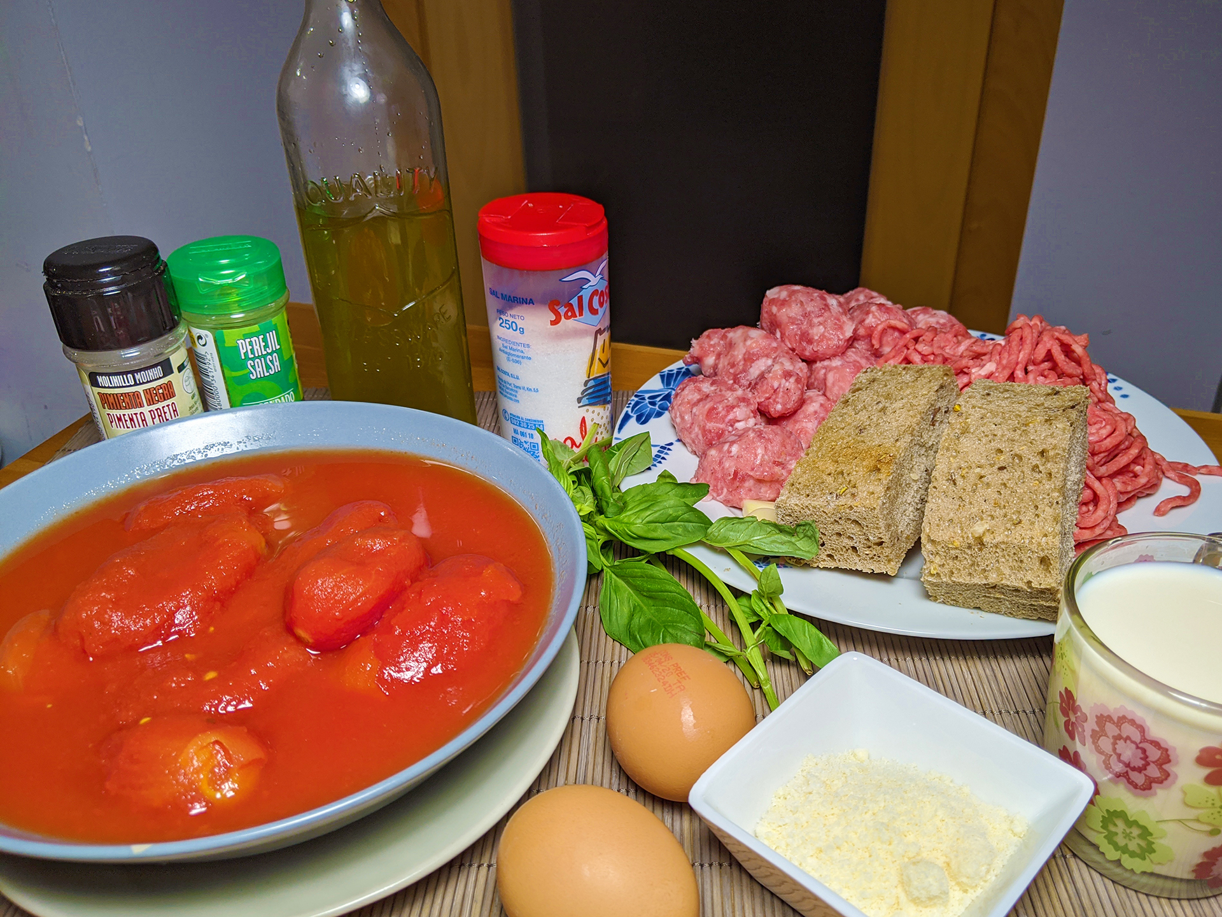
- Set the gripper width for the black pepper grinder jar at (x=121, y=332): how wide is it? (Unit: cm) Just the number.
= 5.3
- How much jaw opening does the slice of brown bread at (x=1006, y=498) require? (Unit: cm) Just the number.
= 6.1
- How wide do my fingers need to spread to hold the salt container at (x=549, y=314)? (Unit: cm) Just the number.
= 5.5
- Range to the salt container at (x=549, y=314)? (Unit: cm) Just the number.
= 55.8
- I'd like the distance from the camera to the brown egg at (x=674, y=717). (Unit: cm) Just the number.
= 42.7
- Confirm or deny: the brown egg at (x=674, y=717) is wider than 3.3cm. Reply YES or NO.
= YES
